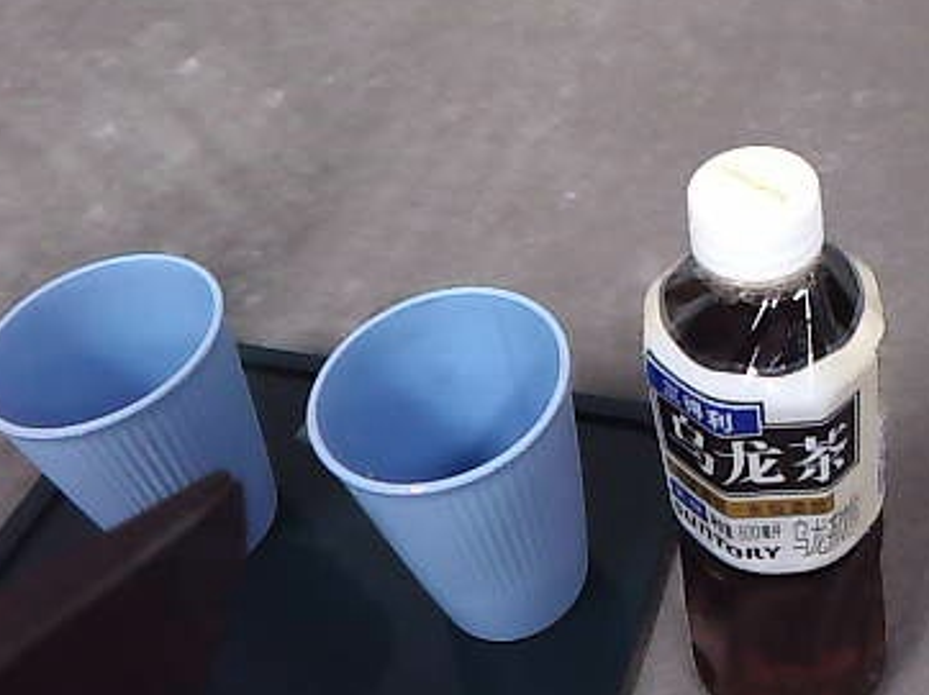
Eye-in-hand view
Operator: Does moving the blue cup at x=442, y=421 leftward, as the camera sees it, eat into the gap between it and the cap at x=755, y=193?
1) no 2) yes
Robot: 1
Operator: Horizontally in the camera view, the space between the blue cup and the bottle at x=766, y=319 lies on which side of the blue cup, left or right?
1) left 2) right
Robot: 2
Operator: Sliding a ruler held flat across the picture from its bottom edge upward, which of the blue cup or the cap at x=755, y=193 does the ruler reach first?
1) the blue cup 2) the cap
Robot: 1
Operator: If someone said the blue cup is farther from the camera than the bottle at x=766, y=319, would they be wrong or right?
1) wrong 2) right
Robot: 2
